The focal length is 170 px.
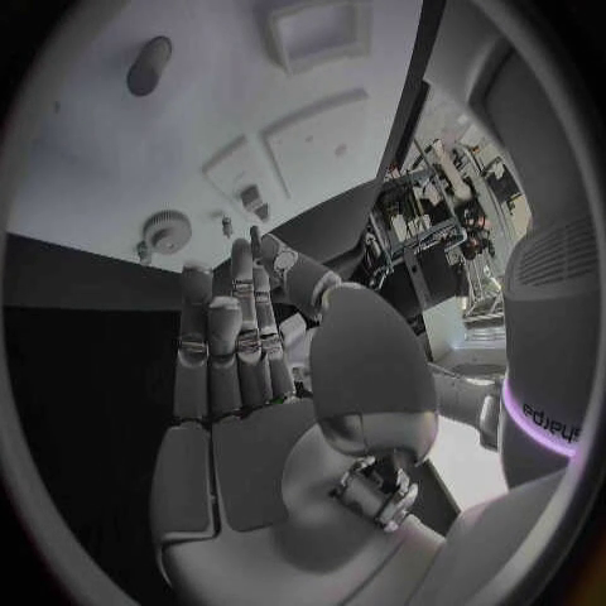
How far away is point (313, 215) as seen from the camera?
32.1cm

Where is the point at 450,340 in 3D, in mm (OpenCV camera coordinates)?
(3052, 619, 2570)

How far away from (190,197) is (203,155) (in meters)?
0.048

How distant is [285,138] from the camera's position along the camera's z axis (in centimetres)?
14.1

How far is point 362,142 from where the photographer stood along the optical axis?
0.569ft

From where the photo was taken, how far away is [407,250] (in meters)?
1.015

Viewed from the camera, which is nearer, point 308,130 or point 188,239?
point 308,130

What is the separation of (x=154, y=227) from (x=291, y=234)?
263mm

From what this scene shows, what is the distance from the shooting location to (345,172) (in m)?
0.222

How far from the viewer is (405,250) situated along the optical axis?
101.6 centimetres

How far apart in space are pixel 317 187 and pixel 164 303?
0.417 meters

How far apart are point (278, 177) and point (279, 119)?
6.9 cm

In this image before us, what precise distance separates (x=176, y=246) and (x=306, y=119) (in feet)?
0.635

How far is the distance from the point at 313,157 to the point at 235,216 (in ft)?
0.407

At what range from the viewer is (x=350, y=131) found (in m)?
0.153

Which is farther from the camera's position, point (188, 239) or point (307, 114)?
point (188, 239)

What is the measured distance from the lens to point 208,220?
0.199 m

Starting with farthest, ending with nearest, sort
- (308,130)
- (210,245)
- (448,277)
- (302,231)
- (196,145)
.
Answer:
(448,277) → (302,231) → (210,245) → (308,130) → (196,145)

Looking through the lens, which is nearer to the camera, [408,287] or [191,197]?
[191,197]

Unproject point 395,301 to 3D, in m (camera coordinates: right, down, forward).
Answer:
(0.692, -0.004, 1.088)

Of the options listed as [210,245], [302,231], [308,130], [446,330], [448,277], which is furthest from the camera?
[446,330]

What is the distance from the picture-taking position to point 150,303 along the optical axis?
31.6 cm

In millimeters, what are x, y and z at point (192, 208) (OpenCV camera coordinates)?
(-126, -89, 166)
